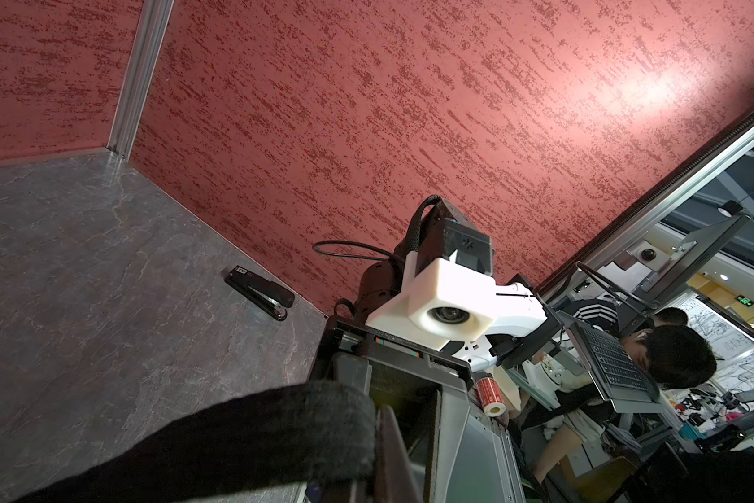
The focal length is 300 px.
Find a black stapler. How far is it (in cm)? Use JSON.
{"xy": [266, 293], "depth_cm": 66.1}
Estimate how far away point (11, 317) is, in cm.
39.9
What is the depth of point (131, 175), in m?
0.693
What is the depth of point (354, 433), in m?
0.075
